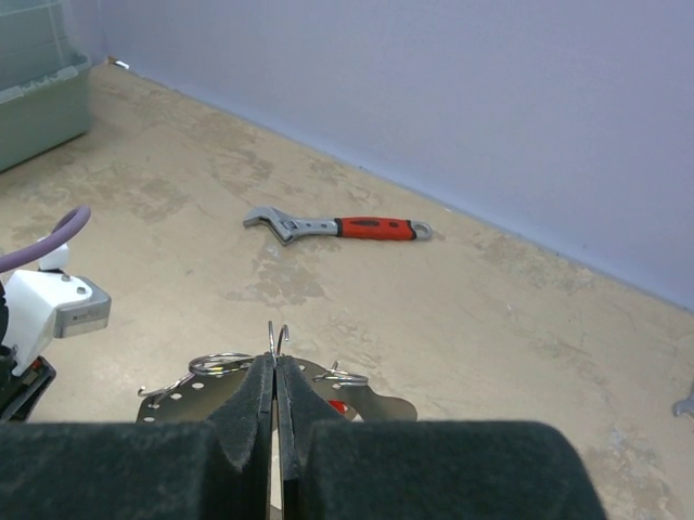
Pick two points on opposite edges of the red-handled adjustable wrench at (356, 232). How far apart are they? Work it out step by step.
Physical size ≈ 24.9 cm
Edges: (243, 222), (425, 239)
Size in pixels = √((425 − 243)² + (239 − 222)²) = 183 px
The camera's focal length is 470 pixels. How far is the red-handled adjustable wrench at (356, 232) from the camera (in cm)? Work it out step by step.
Depth = focal length × physical size ÷ size in pixels = 470 × 24.9 ÷ 183 = 64.0 cm
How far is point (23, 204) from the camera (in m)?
0.597
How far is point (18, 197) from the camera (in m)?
0.602
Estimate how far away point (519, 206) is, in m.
0.680
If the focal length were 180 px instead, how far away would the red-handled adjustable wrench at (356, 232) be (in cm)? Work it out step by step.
Depth = focal length × physical size ÷ size in pixels = 180 × 24.9 ÷ 183 = 24.5 cm
